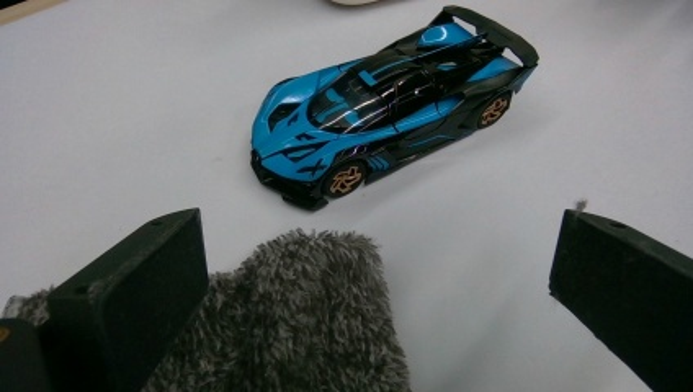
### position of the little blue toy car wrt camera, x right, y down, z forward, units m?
0.022, -0.045, 0.171

